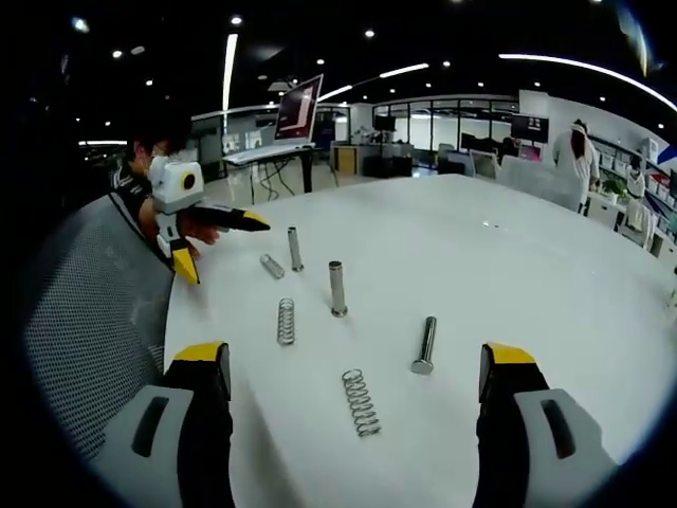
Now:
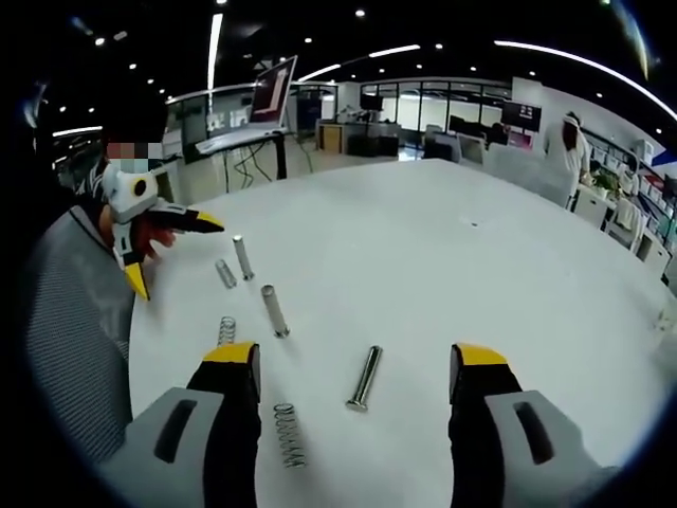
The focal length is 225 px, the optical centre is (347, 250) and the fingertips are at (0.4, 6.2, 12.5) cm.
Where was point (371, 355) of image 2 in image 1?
[429, 323]
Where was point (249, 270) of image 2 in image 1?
[299, 262]
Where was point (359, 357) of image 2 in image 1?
[416, 326]
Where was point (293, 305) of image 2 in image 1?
[349, 289]
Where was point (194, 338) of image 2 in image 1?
[249, 320]
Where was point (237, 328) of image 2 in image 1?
[294, 310]
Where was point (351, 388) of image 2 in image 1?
[416, 350]
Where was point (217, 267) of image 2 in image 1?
[262, 261]
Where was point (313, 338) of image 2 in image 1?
[368, 316]
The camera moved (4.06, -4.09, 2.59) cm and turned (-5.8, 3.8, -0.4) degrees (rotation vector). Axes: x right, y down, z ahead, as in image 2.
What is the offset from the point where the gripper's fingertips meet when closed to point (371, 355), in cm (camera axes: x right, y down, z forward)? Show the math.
Match in image 1: (429, 323)
Lens distortion: small
Without the rotation = (429, 323) rotated by (5.8, -3.8, 0.4) degrees = (410, 298)
Parallax in y = 298 − 355 = -57 px
Pixels from centre = 298 − 250 = 48 px
Depth = (focal length × move down − pixels from centre × move ahead) / parallax = (225 × (-4.09) − 48 × 2.59) / (-57) = (-920.25 − 124.32) / (-57) = -1044.57 / (-57) = 18.3 cm
Right of the camera ≈ 2.2 cm
Down from the camera ≈ 9.4 cm
Offset = (right, down, depth) − fingertips = (2.2, 9.4, 18.3) − (0.4, 6.2, 12.5) = (1.8, 3.2, 5.8) cm
If I closed now, would that point be between the fingertips? no
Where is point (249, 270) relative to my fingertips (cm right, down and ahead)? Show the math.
Match in image 1: (299, 262)
Lens distortion: too large to triangulate
Depth ≈ 26.5 cm
Right of the camera ≈ -12.4 cm
Down from the camera ≈ 2.5 cm
Offset = (right, down, depth) − fingertips = (-12.4, 2.5, 26.5) − (0.4, 6.2, 12.5) = (-12.8, -3.7, 14.0) cm
If I closed now, would that point be between the fingertips? no
